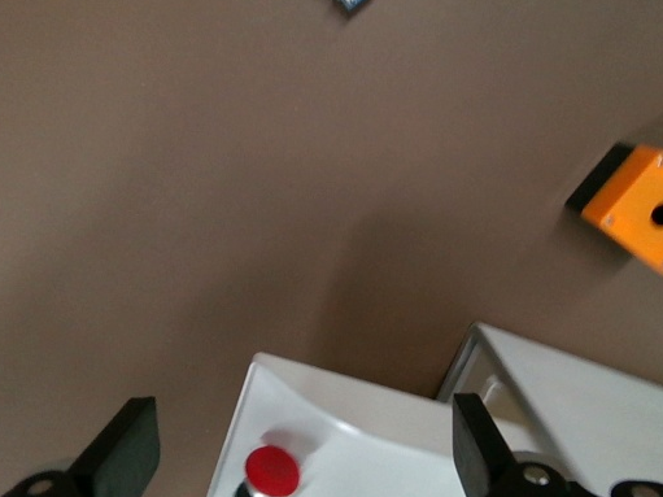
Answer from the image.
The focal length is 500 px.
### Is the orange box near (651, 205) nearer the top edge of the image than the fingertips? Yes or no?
yes

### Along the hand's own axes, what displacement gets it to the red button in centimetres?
left by 3.3 centimetres / down by 12.5 centimetres / forward by 15.7 centimetres

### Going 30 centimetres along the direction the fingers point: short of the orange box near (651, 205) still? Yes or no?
no

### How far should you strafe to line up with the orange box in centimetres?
right by 26.3 centimetres

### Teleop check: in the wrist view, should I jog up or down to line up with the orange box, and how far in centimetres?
up by 4.5 centimetres

